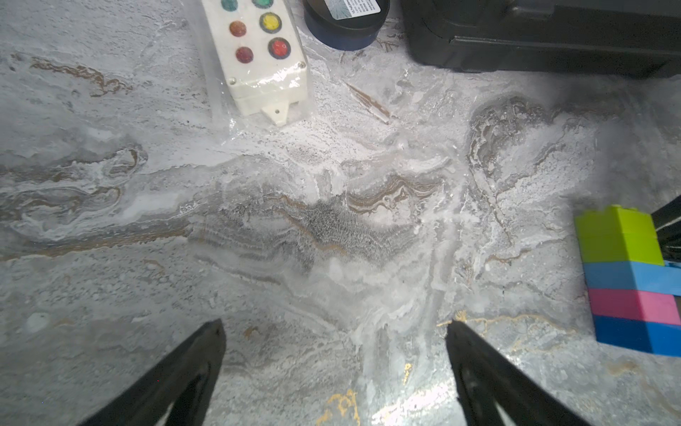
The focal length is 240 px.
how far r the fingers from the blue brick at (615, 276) 228 millimeters.
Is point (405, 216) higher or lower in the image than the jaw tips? Higher.
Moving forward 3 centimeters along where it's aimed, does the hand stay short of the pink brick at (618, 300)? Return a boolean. True
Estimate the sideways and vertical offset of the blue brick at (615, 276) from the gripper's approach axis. Right 211 millimeters, down 40 millimeters.
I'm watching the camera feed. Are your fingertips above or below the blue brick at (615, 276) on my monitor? Below.
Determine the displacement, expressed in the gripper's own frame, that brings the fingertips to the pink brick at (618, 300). Right 210 millimeters, down 54 millimeters, forward 64 millimeters.
